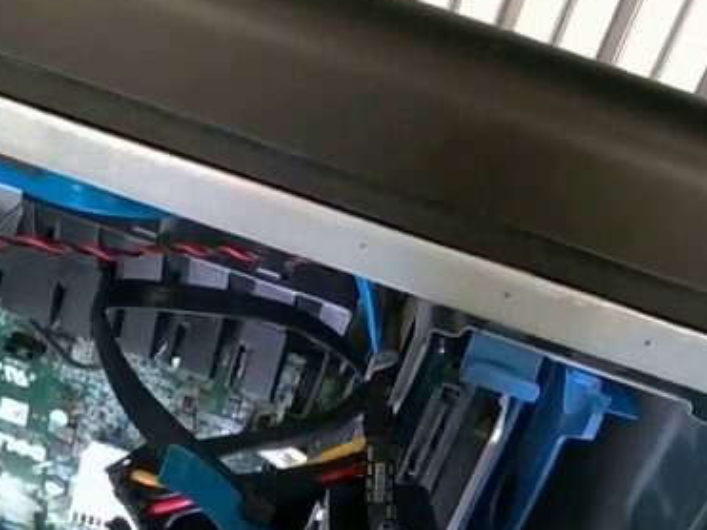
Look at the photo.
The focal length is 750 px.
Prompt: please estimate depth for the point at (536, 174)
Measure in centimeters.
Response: 13.3 centimetres

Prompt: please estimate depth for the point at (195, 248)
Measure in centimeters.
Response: 20.0 centimetres

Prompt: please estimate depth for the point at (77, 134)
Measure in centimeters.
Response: 13.9 centimetres

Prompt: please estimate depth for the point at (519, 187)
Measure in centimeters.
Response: 13.4 centimetres

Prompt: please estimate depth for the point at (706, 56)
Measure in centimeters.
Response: 28.5 centimetres

